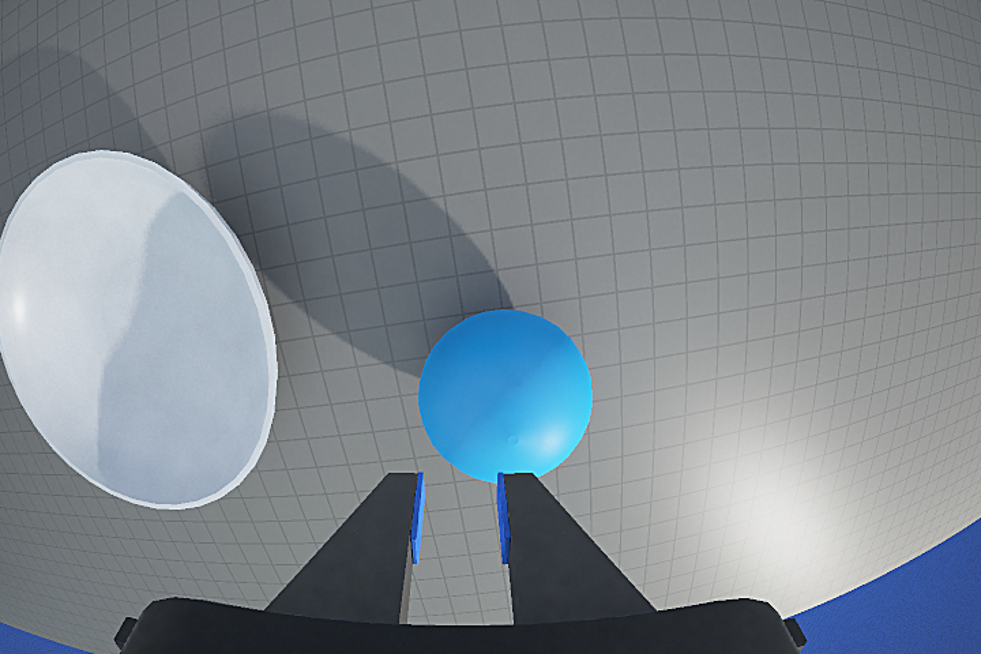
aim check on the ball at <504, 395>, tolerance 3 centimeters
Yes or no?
Yes
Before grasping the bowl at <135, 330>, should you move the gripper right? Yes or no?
No
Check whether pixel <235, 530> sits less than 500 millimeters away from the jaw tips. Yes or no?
Yes
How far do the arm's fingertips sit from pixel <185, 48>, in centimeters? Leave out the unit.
21.5
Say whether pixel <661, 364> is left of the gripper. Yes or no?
No
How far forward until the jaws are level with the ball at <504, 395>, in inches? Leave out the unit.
1.9
